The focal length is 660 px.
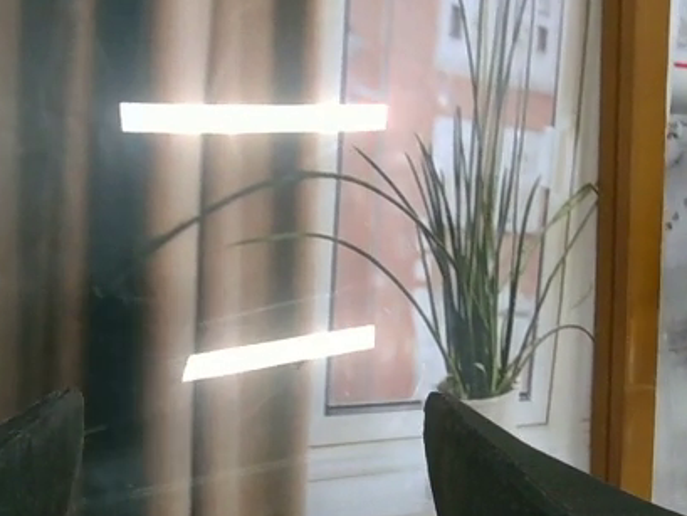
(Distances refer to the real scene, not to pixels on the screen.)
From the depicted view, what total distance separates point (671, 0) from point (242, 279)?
8.48 inches

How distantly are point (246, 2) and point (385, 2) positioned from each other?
53 mm

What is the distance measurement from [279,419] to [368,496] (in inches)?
2.01

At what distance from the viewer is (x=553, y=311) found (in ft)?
0.947

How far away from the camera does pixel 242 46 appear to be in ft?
0.708

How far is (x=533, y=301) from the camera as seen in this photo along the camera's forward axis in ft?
0.926

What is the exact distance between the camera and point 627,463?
28.5cm

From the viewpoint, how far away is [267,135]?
0.221 meters

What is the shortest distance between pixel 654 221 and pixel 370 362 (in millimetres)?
135

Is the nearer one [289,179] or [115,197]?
[115,197]

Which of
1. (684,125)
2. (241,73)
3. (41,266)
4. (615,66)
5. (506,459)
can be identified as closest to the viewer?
(506,459)

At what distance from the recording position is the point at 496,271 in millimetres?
272

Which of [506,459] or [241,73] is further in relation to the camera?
[241,73]

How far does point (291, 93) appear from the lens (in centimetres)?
22.5

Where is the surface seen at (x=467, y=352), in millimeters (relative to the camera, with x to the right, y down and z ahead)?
(49, 38, 267)

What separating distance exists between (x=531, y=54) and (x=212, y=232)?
150 millimetres

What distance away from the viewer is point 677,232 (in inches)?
14.18

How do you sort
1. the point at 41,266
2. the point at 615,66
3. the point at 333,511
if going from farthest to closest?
1. the point at 615,66
2. the point at 333,511
3. the point at 41,266

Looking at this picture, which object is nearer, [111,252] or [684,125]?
[111,252]

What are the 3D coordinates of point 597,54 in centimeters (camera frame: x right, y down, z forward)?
(10.5, -8.4, 29.2)

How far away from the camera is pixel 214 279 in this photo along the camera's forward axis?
21.3 cm

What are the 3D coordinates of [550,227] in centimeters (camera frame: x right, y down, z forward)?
(8.5, -1.2, 28.5)

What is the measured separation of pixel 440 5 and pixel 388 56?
3.0 cm
